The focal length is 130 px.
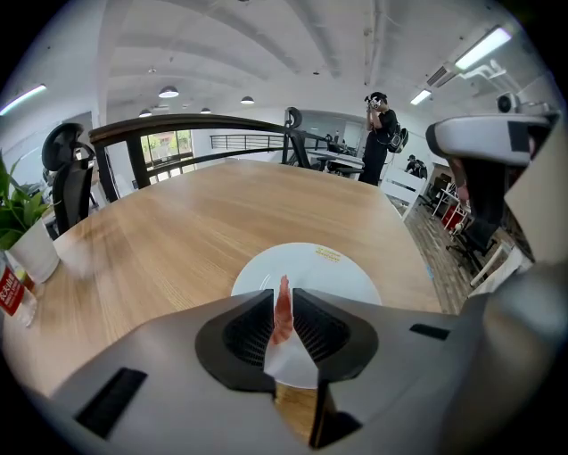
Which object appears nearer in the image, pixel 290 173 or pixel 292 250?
pixel 292 250

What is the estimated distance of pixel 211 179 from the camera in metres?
0.413

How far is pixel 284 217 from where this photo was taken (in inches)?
10.14

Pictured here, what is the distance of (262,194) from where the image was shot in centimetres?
33.9

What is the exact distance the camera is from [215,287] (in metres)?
0.130

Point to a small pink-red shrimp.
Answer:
(283, 312)

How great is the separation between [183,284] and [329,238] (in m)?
0.214

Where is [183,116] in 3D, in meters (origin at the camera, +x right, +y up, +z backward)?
(-0.476, 0.525, -0.434)

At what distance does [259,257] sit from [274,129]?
4.204 ft

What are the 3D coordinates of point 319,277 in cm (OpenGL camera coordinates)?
(4.0, -5.6, -14.5)

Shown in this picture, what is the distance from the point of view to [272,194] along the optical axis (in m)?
0.339

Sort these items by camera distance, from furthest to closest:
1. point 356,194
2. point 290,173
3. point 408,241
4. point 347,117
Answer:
point 347,117
point 290,173
point 356,194
point 408,241

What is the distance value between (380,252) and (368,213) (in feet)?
0.482

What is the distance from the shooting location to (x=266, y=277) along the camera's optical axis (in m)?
0.143

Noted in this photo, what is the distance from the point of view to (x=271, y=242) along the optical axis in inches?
7.80

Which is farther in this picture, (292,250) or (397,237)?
(397,237)

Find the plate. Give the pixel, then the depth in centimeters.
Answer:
(328, 273), 14.8 centimeters

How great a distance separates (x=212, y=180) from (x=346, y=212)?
0.416m

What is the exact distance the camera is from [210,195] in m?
0.309
